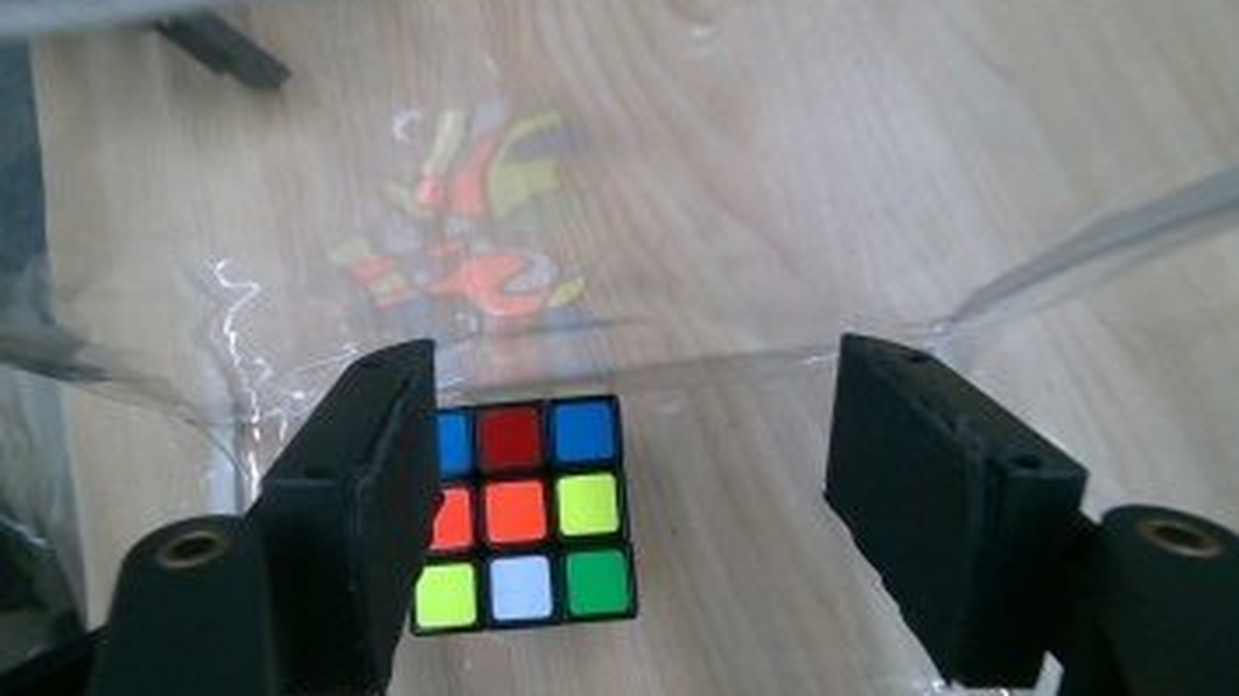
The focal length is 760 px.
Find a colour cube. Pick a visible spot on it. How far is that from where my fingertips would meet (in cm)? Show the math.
Where the fingertips would meet: at (632, 385), depth ≈ 11.2 cm
Colour cube: at (530, 564), depth ≈ 18.4 cm
Forward = object depth - fingertip depth = 18.4 - 11.2 = 7.2 cm
Right of the fingertips ≈ -1.9 cm
Down from the fingertips ≈ 4.8 cm
Total distance = √(forward² + right² + down²) = √(7.2² + (-1.9)² + 4.8²) = 8.9 cm
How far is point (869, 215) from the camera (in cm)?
26.5
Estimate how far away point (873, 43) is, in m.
0.283
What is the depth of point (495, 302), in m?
0.263
